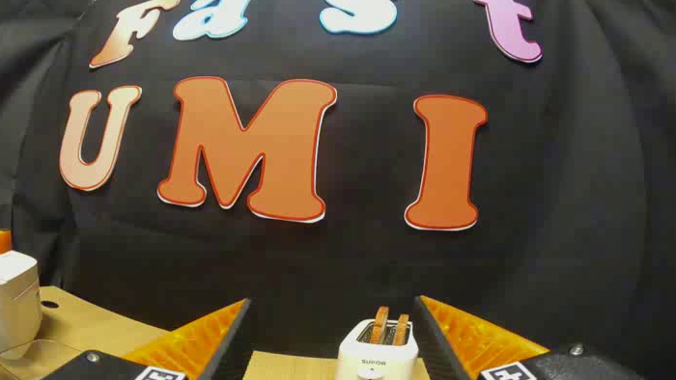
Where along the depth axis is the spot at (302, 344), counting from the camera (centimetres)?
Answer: 60.7 cm
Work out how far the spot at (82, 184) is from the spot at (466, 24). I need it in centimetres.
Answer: 106.1 cm
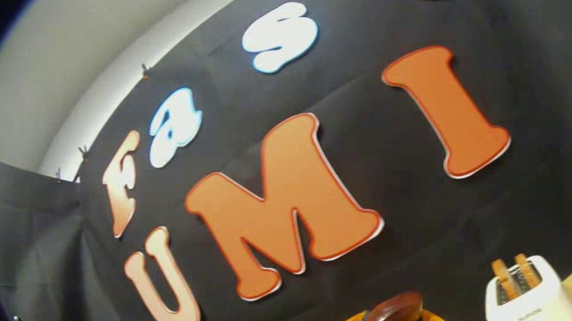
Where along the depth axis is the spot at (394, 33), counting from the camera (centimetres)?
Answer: 56.1 cm
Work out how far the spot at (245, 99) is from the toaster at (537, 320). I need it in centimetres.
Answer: 73.1 cm
